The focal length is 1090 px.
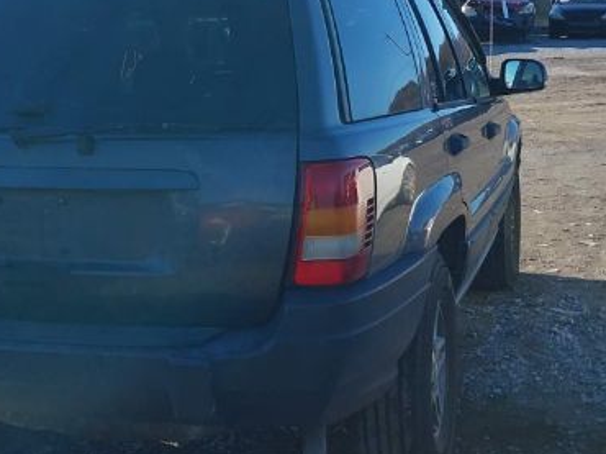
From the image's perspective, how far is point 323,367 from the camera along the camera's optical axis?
2.93 meters

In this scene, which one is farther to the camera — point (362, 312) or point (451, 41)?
point (451, 41)

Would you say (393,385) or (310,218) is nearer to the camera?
(310,218)

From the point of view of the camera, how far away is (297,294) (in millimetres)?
2948

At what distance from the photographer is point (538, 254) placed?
7.39 m

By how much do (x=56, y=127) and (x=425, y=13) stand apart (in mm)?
2086

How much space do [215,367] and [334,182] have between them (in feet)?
1.93

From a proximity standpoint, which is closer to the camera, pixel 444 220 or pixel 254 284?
pixel 254 284

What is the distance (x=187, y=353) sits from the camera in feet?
9.53

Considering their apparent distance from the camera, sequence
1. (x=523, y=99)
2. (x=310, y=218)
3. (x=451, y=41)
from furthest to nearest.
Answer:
(x=523, y=99)
(x=451, y=41)
(x=310, y=218)

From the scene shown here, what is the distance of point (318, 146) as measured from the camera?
294cm

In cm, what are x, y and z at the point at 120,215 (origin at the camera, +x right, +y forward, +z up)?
(-51, 298, 3)

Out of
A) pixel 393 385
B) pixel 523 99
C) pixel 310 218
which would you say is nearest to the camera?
pixel 310 218

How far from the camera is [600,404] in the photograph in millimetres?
4686

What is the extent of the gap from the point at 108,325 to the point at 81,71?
30.4 inches

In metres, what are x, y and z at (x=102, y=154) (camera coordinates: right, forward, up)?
(-0.56, 2.99, 0.20)

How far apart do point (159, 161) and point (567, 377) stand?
2.70 metres

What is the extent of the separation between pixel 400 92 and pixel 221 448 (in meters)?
1.52

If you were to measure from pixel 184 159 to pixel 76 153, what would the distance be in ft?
1.05

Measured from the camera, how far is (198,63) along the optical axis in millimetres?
3131

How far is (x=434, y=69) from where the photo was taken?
14.5 feet

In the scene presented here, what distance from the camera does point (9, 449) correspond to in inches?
165

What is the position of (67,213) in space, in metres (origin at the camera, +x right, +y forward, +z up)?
(-0.66, 3.01, 0.04)
